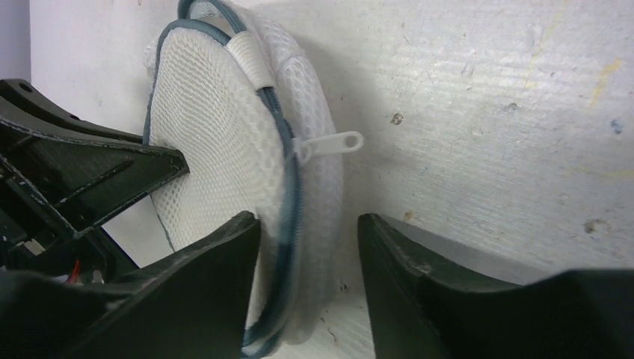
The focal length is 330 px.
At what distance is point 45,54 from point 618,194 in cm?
62.2

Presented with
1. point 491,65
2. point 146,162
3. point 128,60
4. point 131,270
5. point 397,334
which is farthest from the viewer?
point 131,270

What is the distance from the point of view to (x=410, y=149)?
0.452ft

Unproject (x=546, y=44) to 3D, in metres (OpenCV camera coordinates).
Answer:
(0.077, -0.045, 0.106)

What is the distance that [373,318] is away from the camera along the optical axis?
0.121m

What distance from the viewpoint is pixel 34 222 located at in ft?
0.602

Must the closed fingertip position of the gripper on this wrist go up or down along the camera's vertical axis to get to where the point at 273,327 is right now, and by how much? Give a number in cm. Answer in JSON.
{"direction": "down", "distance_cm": 4.5}

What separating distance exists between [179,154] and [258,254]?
90mm

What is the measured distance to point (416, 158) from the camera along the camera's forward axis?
0.136 meters

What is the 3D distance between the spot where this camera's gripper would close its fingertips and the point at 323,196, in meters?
0.020

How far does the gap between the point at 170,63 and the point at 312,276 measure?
13.3cm

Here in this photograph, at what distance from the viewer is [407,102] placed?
0.449 feet

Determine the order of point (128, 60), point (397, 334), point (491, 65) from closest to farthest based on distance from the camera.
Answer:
point (397, 334) → point (491, 65) → point (128, 60)

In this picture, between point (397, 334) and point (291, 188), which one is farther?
point (291, 188)

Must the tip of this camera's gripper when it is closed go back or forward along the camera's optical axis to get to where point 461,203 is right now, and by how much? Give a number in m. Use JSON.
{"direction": "back", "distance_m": 0.023}

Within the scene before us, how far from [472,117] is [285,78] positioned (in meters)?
0.075

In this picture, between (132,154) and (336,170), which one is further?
(132,154)

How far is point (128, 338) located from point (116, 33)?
34.2 centimetres

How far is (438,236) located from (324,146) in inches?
2.35

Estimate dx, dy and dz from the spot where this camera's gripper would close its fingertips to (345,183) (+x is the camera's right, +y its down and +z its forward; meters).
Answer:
(0.018, -0.016, 0.010)

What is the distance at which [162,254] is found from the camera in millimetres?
283

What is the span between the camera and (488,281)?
71 millimetres

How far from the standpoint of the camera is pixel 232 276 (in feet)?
0.352

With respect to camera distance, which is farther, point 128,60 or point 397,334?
point 128,60

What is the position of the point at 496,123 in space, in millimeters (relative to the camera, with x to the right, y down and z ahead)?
(66, -20, 117)

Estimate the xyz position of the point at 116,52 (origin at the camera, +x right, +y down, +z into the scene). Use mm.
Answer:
(-191, -122, 309)

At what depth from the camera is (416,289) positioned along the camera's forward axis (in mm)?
71
